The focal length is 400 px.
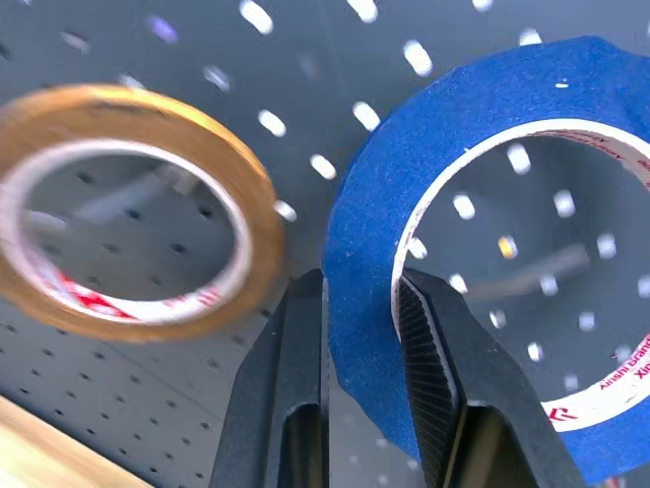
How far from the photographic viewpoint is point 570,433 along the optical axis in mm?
112

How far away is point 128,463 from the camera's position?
0.898ft

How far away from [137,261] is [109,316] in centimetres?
2.5

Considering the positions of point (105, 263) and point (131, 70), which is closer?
point (131, 70)

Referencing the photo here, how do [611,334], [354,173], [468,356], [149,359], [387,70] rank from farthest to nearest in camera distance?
[149,359], [611,334], [387,70], [354,173], [468,356]

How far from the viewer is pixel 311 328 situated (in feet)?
0.230

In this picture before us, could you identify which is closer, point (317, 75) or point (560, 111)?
point (560, 111)

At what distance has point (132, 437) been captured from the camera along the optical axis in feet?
0.850

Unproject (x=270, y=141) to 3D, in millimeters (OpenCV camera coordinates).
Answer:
(-17, -34, 136)

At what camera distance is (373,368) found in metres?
0.102

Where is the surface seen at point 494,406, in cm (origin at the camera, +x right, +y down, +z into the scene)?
(2.5, 2.4, 5.9)

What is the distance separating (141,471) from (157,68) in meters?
0.271

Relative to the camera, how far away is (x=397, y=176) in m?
0.096

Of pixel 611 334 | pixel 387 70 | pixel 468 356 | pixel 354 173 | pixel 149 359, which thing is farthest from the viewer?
pixel 149 359

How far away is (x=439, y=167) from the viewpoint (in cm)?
9.6

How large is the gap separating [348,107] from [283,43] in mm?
28

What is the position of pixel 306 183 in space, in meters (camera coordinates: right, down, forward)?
(-0.006, -0.021, 0.141)

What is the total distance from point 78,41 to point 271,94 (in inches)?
2.60

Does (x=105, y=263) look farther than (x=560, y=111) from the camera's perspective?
Yes

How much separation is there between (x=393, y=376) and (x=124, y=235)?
0.127 metres

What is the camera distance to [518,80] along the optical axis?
9.5cm

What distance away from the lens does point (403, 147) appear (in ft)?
0.312

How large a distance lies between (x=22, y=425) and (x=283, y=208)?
0.824 ft
